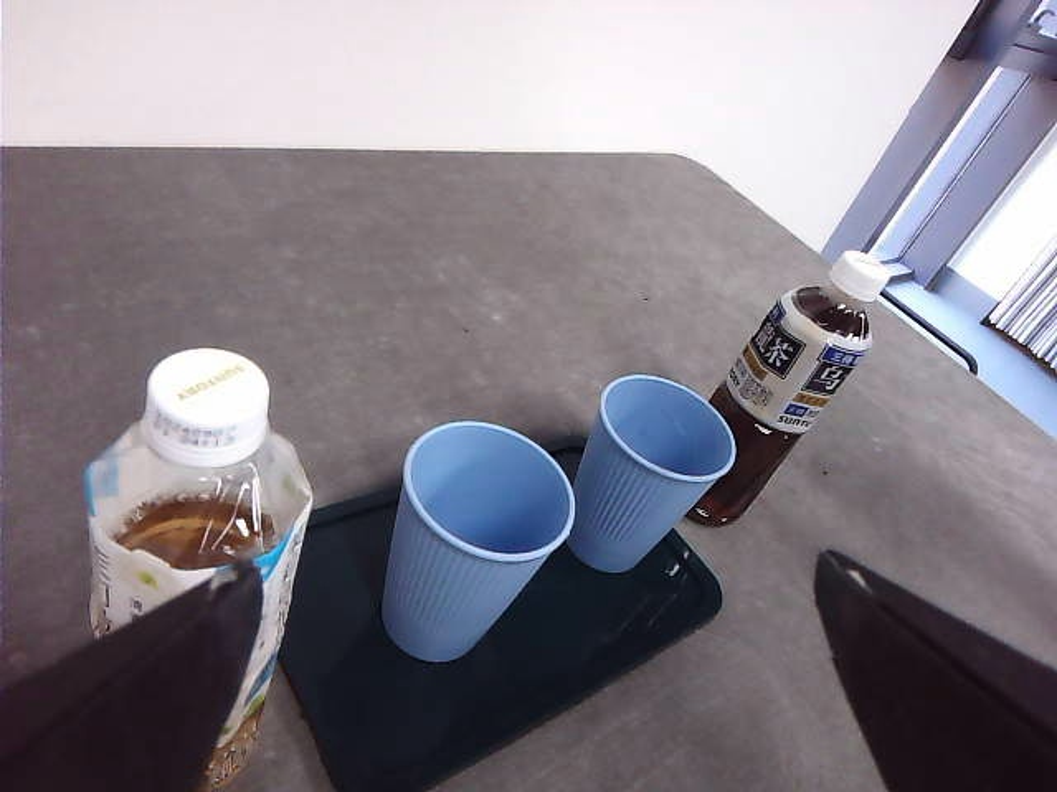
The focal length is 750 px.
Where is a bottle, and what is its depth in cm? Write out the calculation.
Location: (813, 339)
Edge pixels: (741, 356), (816, 415)
Span in the image = √((816 − 741)² + (415 − 356)²) = 95 px
Physical span ≈ 5.9 cm
Distance = focal length × physical span ÷ span in the image = 750 × 5.9 ÷ 95 = 46.6 cm
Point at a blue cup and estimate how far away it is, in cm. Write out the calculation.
Location: (658, 444)
Edge pixels: (593, 431), (680, 516)
Span in the image = √((680 − 593)² + (516 − 431)²) = 122 px
Physical span ≈ 7.2 cm
Distance = focal length × physical span ÷ span in the image = 750 × 7.2 ÷ 122 = 44.3 cm
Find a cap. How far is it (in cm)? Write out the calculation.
Location: (207, 395)
Edge pixels: (204, 348), (204, 466)
Span in the image = 466 − 348 = 118 px
Physical span ≈ 3.2 cm
Distance = focal length × physical span ÷ span in the image = 750 × 3.2 ÷ 118 = 20.3 cm
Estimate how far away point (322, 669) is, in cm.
37.3
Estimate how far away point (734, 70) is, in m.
1.07
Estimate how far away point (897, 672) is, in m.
0.10
